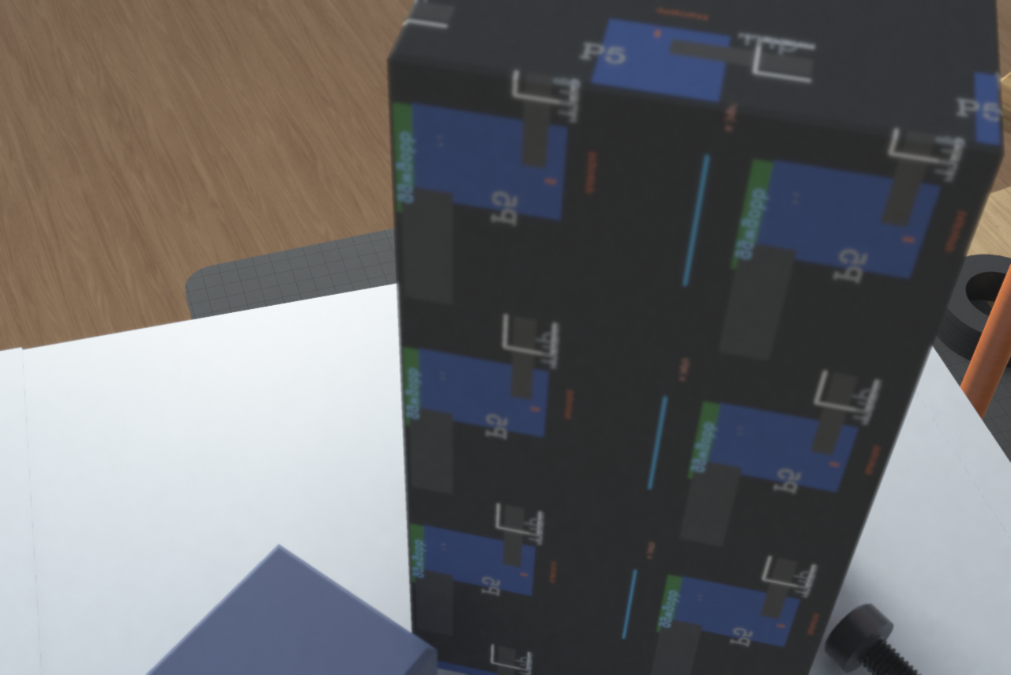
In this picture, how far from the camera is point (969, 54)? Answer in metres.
0.190
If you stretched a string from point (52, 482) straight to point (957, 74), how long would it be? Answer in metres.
0.240
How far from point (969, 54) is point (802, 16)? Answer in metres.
0.023
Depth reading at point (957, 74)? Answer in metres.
0.186
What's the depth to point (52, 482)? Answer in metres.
0.337
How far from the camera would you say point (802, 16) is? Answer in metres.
0.195
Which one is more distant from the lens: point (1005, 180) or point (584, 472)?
point (1005, 180)
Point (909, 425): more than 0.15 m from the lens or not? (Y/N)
Y
